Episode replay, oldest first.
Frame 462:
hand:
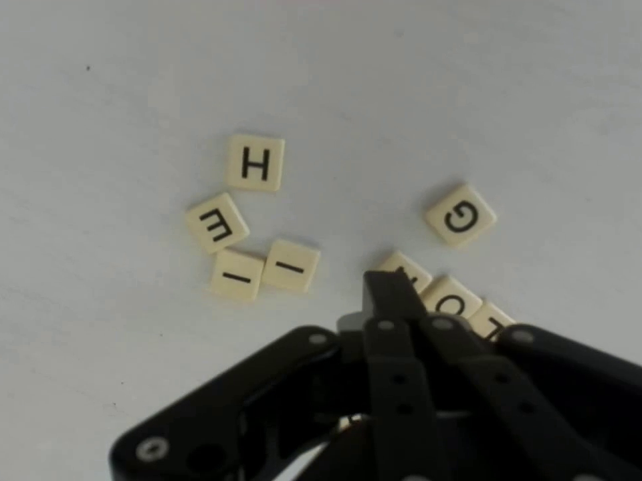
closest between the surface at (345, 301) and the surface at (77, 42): The surface at (77, 42).
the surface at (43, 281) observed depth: 0.20 metres.
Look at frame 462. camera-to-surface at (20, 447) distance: 0.23 metres.
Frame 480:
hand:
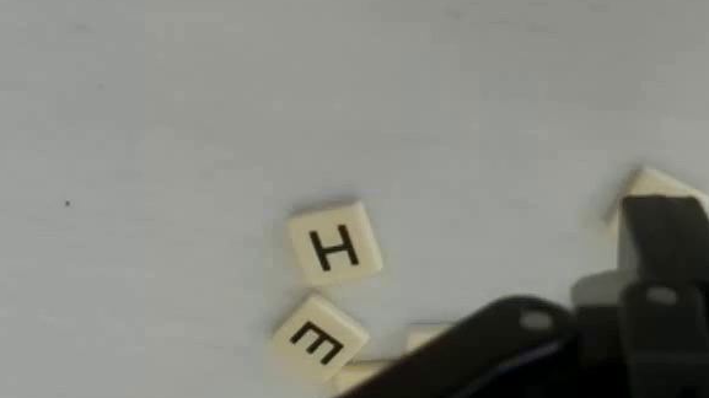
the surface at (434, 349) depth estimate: 0.12 metres.
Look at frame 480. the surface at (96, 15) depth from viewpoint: 0.20 metres.
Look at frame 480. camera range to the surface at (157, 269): 0.23 metres.
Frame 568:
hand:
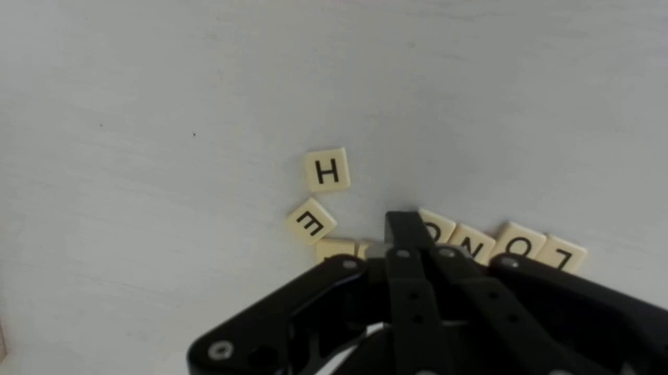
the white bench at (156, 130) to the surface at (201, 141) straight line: 0.02 metres.
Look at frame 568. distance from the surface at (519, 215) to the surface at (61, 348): 0.28 metres.
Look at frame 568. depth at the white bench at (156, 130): 0.18 metres.
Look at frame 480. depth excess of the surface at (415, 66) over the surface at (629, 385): 0.10 metres.
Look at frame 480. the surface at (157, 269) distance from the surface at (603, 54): 0.12 metres.
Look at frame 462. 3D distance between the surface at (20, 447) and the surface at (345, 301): 0.18 metres.
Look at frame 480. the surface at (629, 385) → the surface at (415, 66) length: 0.11 metres.
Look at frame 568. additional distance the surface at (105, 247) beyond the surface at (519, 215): 0.04 metres.
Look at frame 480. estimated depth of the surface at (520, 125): 0.20 metres.
